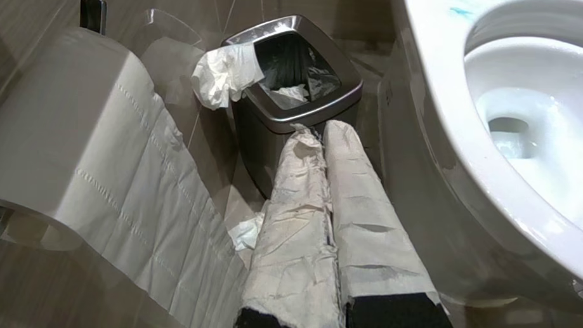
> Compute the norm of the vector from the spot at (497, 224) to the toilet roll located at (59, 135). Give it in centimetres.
Approximately 37.3 cm
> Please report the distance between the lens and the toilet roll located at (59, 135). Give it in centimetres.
Approximately 18.4 cm
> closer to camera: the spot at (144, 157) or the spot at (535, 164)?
The spot at (144, 157)
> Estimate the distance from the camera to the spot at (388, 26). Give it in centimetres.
Approximately 109.3 cm
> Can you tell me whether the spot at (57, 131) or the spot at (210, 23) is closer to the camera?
The spot at (57, 131)
